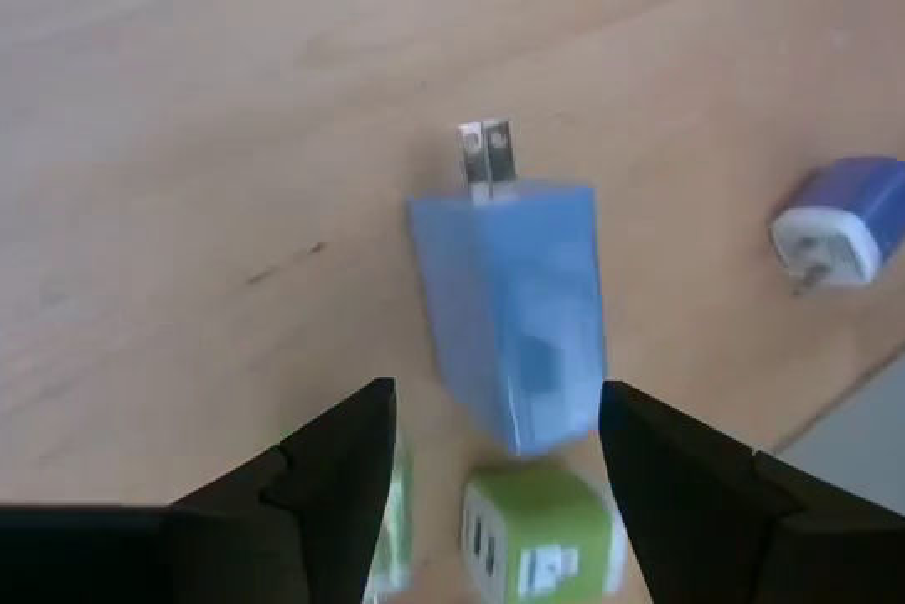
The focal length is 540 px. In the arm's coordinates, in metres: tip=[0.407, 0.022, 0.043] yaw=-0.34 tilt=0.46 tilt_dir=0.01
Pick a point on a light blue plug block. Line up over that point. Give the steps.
Light blue plug block: at (511, 329)
Where the gripper would land: (408, 344)
Error right in the picture ≈ 0.008 m
Error up in the picture ≈ 0.012 m
Picture right, in the arm's axes = (cos(yaw), sin(yaw)) = (cos(-0.34), sin(-0.34)) = (0.943, -0.333)
Picture up, in the arm's axes = (-sin(yaw), cos(yaw)) = (0.333, 0.943)
Move = error right × picture right + error up × picture up = 0.008 × (0.943, -0.333) + 0.012 × (0.333, 0.943) = (0.012, 0.009) m
Target = tip + move = (0.407, 0.022) + (0.012, 0.009) = (0.419, 0.031) m
Length of the move = √(0.012² + 0.009²) = 0.015 m
Already lined up (within 0.02 m)? 0.015 < 0.02, so yes
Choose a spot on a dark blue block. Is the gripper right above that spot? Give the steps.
Dark blue block: at (847, 215)
Where the gripper would land: (408, 344)
Error right in the picture ≈ 0.138 m
Error up in the picture ≈ 0.035 m
Picture right, in the arm's axes = (cos(yaw), sin(yaw)) = (cos(-0.34), sin(-0.34)) = (0.943, -0.333)
Picture up, in the arm's axes = (-sin(yaw), cos(yaw)) = (0.333, 0.943)
Move = error right × picture right + error up × picture up = 0.138 × (0.943, -0.333) + 0.035 × (0.333, 0.943) = (0.142, -0.013) m
Target = tip + move = (0.407, 0.022) + (0.142, -0.013) = (0.549, 0.009) m
Length of the move = √(0.142² + (-0.013)²) = 0.143 m
Lined up (within 0.02 m)? 0.143 ≥ 0.02, so no
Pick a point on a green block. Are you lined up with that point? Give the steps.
Green block: at (542, 532)
Where the gripper would land: (408, 344)
Error right in the picture ≈ 0.031 m
Error up in the picture ≈ -0.054 m
Picture right, in the arm's axes = (cos(yaw), sin(yaw)) = (cos(-0.34), sin(-0.34)) = (0.943, -0.333)
Picture up, in the arm's axes = (-sin(yaw), cos(yaw)) = (0.333, 0.943)
Move = error right × picture right + error up × picture up = 0.031 × (0.943, -0.333) + (-0.054) × (0.333, 0.943) = (0.011, -0.061) m
Target = tip + move = (0.407, 0.022) + (0.011, -0.061) = (0.418, -0.039) m
Length of the move = √(0.011² + (-0.061)²) = 0.062 m
Lined up (within 0.02 m)? 0.062 ≥ 0.02, so no
